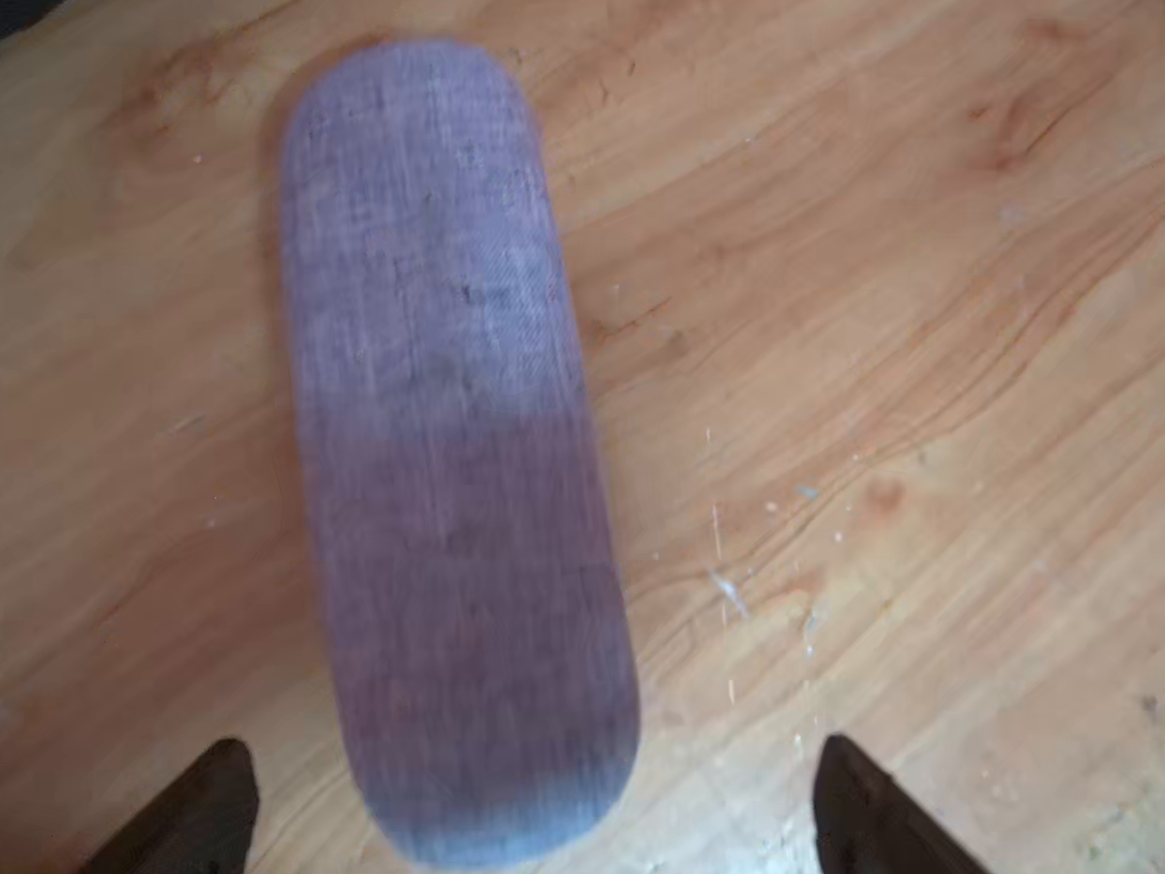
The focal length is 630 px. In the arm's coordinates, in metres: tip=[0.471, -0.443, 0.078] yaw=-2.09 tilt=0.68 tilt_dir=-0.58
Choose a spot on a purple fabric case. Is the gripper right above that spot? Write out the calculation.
Purple fabric case: pixel (442, 453)
Spot straight below the gripper: (505, 703)
Error right in the picture ~ -0.014 m
Error up in the picture ~ 0.053 m
Picture right, in the arm's axes = (cos(yaw), sin(yaw)) = (cos(-2.09), sin(-2.09)) = (-0.496, -0.868)
Picture up, in the arm's axes = (-sin(yaw), cos(yaw)) = (0.868, -0.496)
Move = error right * picture right + error up * picture up = -0.014 * (-0.496, -0.868) + 0.053 * (0.868, -0.496) = (0.053, -0.014) m
Target = tip + move = (0.471, -0.443) + (0.053, -0.014) = (0.524, -0.457) m
Length of the move = sqrt(0.053**2 + (-0.014)**2) = 0.055 m
Lined up (within 0.02 m)? 0.055 >= 0.02, so no
